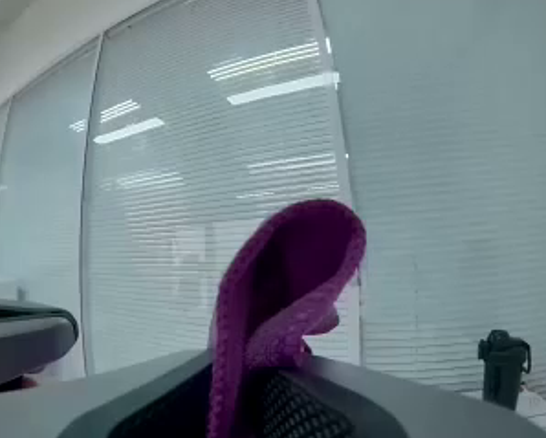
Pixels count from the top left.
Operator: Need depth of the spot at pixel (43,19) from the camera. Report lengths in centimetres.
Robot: Around 148.7 centimetres.
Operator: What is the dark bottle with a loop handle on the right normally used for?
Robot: carrying drinks
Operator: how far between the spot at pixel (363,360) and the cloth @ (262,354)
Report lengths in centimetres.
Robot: Roughly 76.0 centimetres in a straight line.
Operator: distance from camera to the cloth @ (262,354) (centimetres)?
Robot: Roughly 8.5 centimetres from the viewpoint.
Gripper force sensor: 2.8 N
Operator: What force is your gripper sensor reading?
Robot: The gripper force sensor reads 2.8 N.
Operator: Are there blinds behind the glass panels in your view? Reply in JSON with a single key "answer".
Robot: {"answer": "yes"}
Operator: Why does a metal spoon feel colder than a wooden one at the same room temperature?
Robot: Metal conducts heat away from your hand faster than wood does.
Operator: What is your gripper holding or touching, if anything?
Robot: a purple cloth
